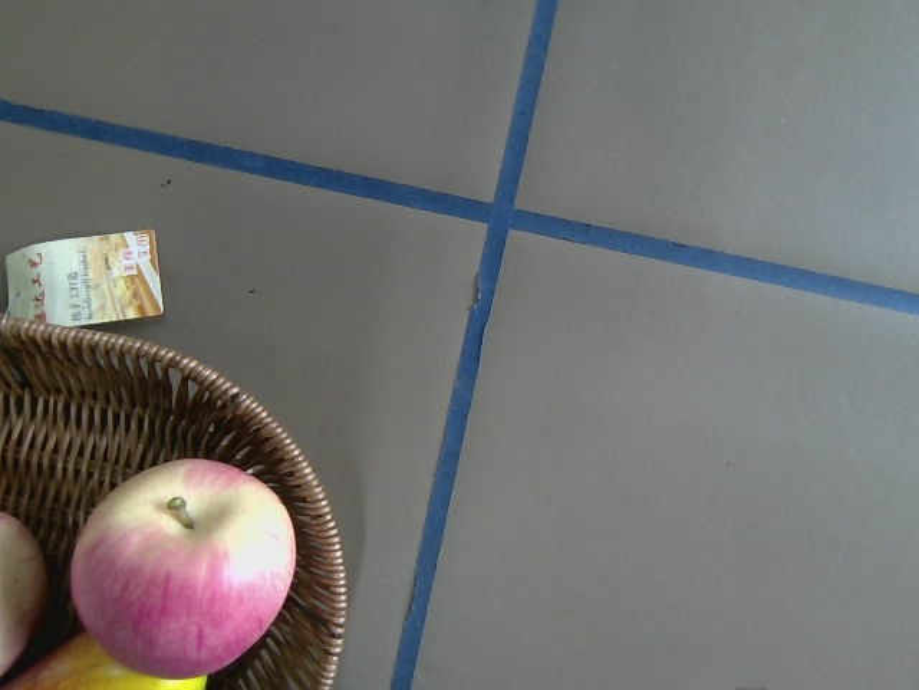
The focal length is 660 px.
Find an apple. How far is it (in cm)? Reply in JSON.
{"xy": [187, 552], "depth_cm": 23.9}
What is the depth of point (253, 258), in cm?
31.9
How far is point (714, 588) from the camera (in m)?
0.330
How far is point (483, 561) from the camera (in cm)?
32.7
